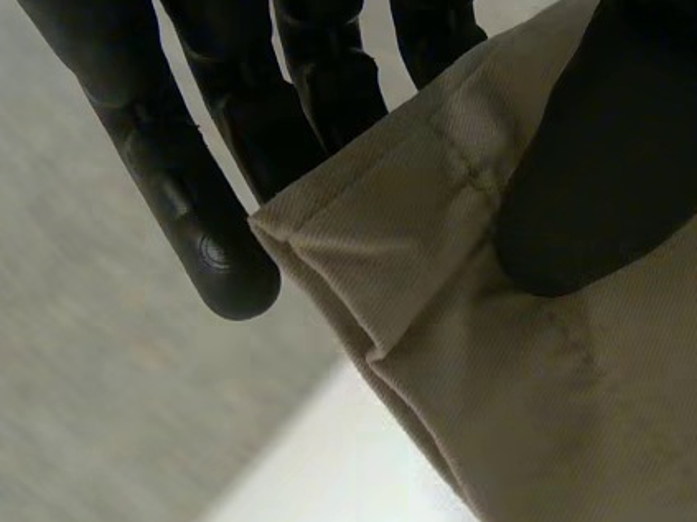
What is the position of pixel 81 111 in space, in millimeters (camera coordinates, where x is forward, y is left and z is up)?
(583, 226, 127)

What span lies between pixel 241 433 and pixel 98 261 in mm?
211

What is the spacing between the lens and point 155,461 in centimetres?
62.6

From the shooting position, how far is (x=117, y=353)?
0.609 meters

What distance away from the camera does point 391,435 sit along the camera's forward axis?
507 millimetres

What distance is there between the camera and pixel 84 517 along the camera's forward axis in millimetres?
618

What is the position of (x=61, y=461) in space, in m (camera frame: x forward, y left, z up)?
(0.609, 0.263, -0.186)

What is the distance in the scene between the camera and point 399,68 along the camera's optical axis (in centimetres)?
63.6

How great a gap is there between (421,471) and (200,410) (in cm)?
26.3

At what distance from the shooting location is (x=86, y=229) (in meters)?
0.594

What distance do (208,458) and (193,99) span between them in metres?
0.339

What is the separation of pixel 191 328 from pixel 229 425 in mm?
104

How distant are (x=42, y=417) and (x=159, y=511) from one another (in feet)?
0.462

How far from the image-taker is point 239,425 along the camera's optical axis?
2.099ft

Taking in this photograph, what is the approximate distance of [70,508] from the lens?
0.615m

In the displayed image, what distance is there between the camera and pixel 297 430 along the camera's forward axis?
24.71 inches

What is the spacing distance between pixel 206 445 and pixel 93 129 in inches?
12.12

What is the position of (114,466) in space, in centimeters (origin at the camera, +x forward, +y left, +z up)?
(61.9, 22.0, -19.5)
